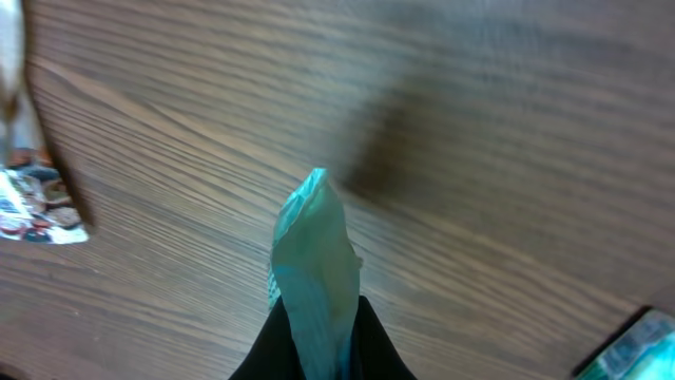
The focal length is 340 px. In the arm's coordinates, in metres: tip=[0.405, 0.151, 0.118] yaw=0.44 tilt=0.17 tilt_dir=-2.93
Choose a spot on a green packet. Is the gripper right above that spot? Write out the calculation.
Green packet: pixel (636, 357)
Going straight down, the gripper lands at: (368, 171)
Offset right in the image ≈ 0.167 m
Offset up in the image ≈ -0.105 m
Image right, in the arm's axes = (cos(yaw), sin(yaw)) = (cos(0.44), sin(0.44)) = (0.905, 0.426)
Image up, in the arm's axes = (-sin(yaw), cos(yaw)) = (-0.426, 0.905)
Move = offset right × image right + offset up × image up = 0.167 × (0.905, 0.426) + (-0.105) × (-0.426, 0.905) = (0.196, -0.024) m
Target = tip + move = (0.405, 0.151) + (0.196, -0.024) = (0.601, 0.127) m
Length of the move = √(0.196² + (-0.024)²) = 0.197 m
Lined up (within 0.02 m)? 0.197 ≥ 0.02, so no
